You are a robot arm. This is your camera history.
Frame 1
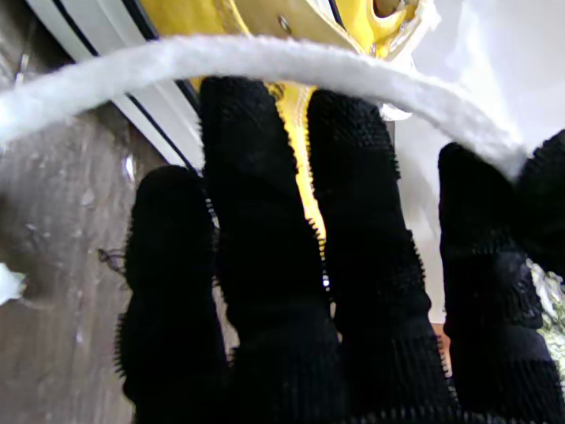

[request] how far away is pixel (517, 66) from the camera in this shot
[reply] 481 mm
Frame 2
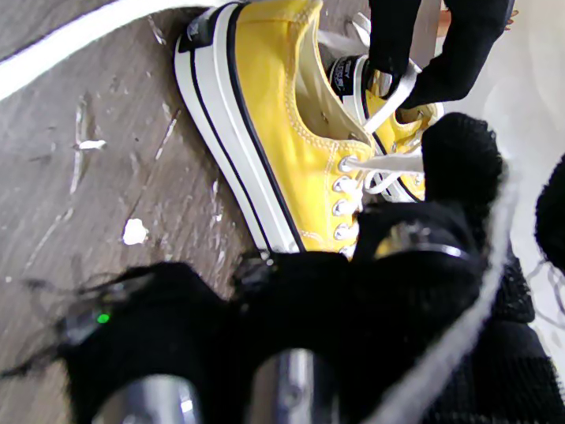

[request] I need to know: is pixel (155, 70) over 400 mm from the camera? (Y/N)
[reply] N
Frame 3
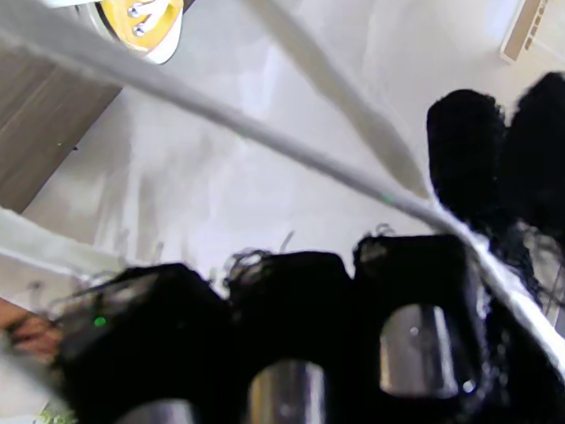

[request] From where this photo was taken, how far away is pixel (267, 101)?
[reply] 473 mm
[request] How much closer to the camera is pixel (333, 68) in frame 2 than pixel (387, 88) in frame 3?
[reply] 154 mm
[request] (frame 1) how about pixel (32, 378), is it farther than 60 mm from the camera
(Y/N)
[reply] Y
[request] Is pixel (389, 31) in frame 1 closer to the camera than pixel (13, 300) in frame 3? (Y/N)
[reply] Y
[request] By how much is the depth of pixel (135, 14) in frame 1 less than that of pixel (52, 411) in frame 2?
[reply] 52 mm
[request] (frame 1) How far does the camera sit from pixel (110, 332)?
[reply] 133 mm
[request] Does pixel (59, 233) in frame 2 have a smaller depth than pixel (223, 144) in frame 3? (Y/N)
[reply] Y
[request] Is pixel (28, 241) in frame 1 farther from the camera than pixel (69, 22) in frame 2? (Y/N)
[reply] N
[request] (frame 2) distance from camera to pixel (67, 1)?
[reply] 161 mm
